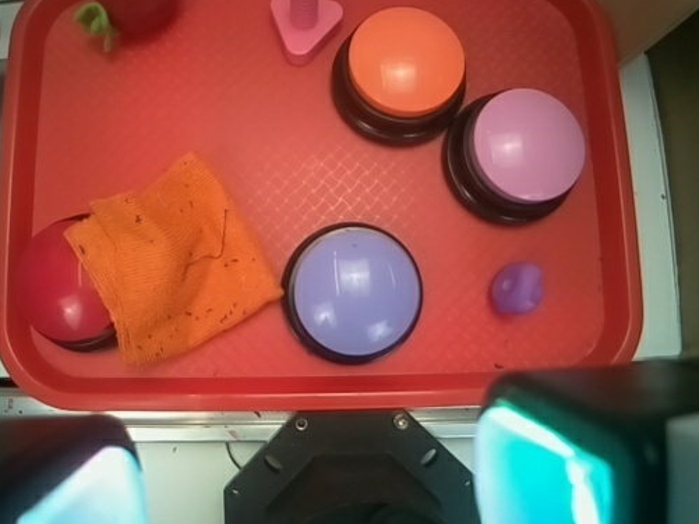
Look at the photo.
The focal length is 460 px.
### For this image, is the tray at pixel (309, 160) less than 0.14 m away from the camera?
No

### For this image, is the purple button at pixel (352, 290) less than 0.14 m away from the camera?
No

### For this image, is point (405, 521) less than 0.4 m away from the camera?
Yes

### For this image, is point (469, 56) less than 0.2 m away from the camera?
No

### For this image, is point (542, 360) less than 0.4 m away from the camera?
Yes

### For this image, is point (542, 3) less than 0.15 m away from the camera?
No

